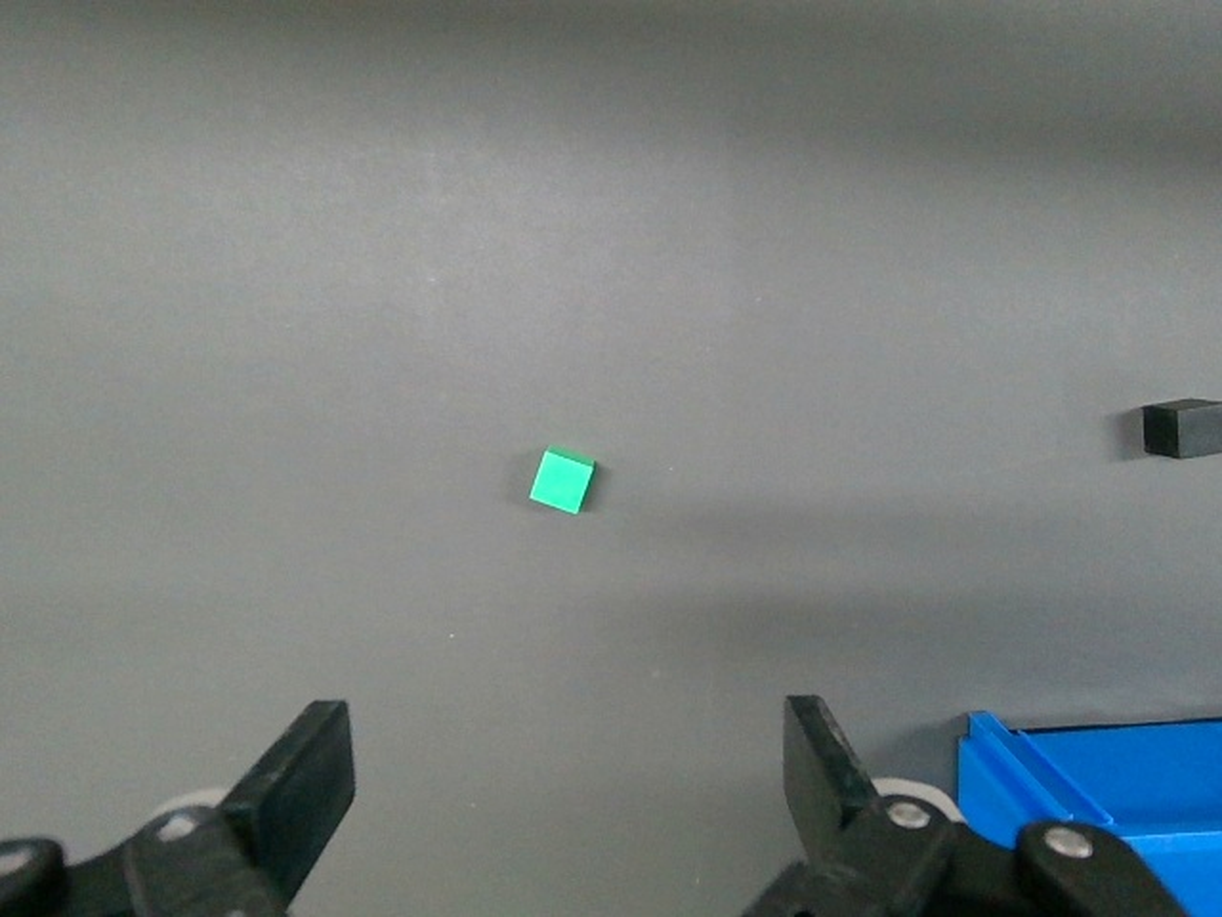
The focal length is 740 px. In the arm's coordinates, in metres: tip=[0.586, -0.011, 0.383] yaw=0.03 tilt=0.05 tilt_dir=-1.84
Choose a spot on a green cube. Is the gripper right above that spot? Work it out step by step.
Green cube: at (562, 482)
Where the gripper would land: (611, 479)
Offset right in the picture ≈ -0.034 m
Offset up in the picture ≈ 0.002 m
Picture right, in the arm's axes = (cos(yaw), sin(yaw)) = (cos(0.03), sin(0.03)) = (1.000, 0.030)
Picture up, in the arm's axes = (-sin(yaw), cos(yaw)) = (-0.030, 1.000)
Move = offset right × picture right + offset up × picture up = -0.034 × (1.000, 0.030) + 0.002 × (-0.030, 1.000) = (-0.034, 0.001) m
Target = tip + move = (0.586, -0.011) + (-0.034, 0.001) = (0.552, -0.010) m
Distance to move = √((-0.034)² + 0.001²) = 0.034 m
Lined up (within 0.02 m)? 0.034 ≥ 0.02, so no
